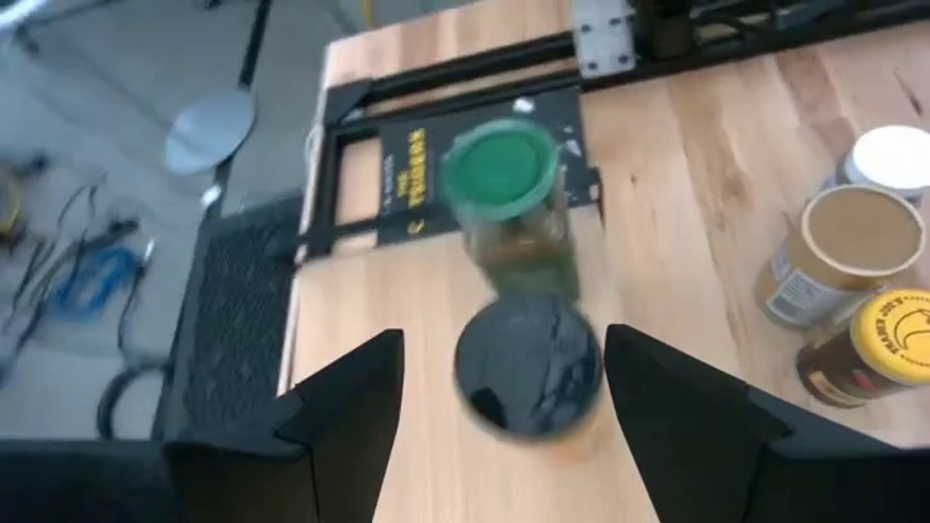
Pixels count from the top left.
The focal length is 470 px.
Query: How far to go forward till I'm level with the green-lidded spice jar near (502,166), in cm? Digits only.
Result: 7.9
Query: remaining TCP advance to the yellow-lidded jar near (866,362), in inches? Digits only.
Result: 4.8
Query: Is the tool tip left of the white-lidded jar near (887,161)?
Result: Yes
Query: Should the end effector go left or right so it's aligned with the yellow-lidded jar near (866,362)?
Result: right
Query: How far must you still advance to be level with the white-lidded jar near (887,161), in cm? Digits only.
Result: 18.5
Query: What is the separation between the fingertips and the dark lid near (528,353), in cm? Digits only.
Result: 3.7
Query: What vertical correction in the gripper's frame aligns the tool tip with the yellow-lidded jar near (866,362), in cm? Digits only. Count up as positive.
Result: -7.8
